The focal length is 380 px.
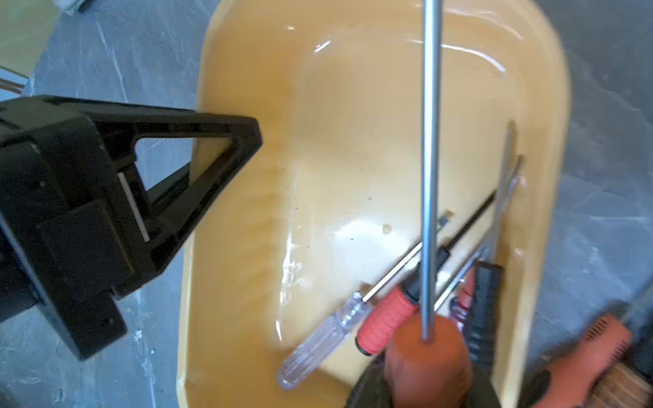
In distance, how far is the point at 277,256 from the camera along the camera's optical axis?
270 mm

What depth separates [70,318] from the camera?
149 mm

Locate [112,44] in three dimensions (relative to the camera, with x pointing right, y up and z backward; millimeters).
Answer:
(-199, 146, -412)

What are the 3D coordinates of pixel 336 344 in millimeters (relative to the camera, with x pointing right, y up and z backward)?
(9, -81, -254)

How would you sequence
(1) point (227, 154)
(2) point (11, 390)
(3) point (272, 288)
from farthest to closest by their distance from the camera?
(2) point (11, 390) > (3) point (272, 288) > (1) point (227, 154)

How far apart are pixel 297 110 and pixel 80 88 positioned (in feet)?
0.916

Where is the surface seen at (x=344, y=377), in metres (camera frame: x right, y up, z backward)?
(0.015, -0.102, -0.258)

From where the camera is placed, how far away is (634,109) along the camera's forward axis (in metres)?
0.184

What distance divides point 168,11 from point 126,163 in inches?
10.75

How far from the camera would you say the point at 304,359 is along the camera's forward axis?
258 mm

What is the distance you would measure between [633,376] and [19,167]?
0.256 meters

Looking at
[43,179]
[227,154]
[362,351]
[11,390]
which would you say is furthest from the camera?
[11,390]

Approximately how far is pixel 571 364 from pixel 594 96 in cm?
14.1

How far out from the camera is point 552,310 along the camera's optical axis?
0.203 meters

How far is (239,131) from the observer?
20.2 cm

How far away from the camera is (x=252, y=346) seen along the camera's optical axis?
262mm

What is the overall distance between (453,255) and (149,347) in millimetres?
259

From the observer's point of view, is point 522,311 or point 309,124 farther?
point 309,124

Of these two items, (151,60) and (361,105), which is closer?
(361,105)

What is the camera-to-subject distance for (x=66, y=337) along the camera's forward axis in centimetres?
15.4

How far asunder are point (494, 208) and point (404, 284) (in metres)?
0.068

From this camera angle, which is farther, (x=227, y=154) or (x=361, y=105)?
(x=361, y=105)

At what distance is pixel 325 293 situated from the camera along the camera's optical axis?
262mm
